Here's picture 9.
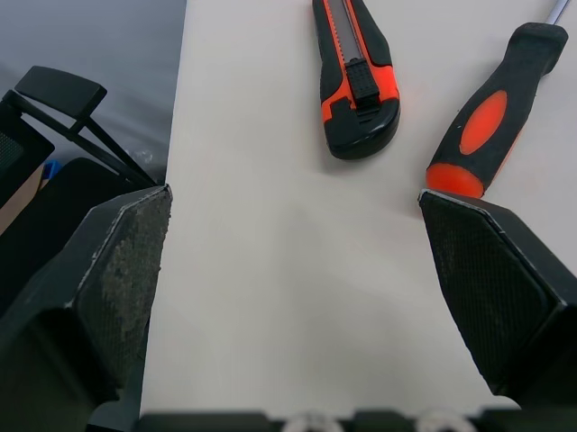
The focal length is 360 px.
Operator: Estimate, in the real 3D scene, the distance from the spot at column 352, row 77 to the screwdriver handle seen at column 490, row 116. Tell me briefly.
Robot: Straight line: 6.8 cm.
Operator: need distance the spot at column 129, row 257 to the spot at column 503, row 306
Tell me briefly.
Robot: Around 7.2 cm.
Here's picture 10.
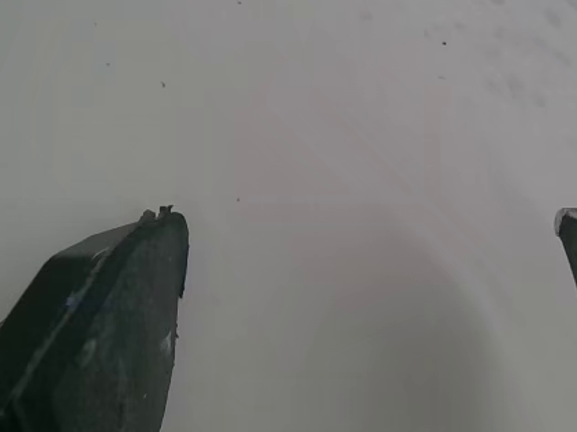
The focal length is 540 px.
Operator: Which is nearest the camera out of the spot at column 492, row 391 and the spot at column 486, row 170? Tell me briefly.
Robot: The spot at column 492, row 391, it seems.
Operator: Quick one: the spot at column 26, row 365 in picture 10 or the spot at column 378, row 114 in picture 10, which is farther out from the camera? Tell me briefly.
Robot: The spot at column 378, row 114 in picture 10, by depth.
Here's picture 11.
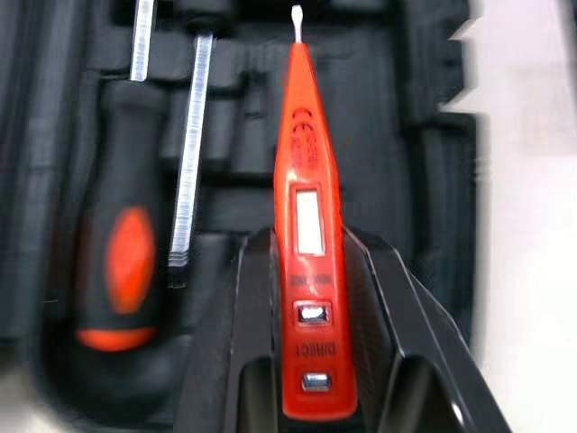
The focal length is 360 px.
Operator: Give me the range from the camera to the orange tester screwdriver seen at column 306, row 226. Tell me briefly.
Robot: Depth: 9.1 cm.
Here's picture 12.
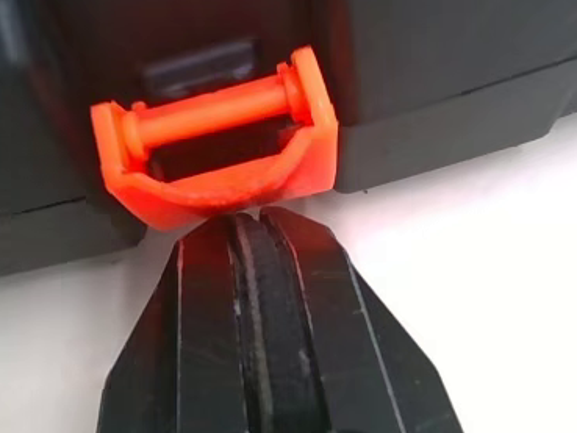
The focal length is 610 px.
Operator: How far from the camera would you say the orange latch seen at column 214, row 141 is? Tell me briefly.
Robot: About 7.5 cm.
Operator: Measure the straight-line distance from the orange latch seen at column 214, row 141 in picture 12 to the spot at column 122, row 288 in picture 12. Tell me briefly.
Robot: Estimated: 4.8 cm.
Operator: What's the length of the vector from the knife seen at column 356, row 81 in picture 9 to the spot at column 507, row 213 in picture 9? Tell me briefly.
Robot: About 12.3 cm, straight-line.
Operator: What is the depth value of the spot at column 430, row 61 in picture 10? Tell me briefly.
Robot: Somewhere near 15.0 cm.
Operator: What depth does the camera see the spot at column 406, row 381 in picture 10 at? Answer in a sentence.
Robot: The depth is 10.5 cm.
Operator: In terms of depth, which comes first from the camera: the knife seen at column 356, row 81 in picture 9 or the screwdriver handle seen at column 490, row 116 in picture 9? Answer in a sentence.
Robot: That would be the screwdriver handle.
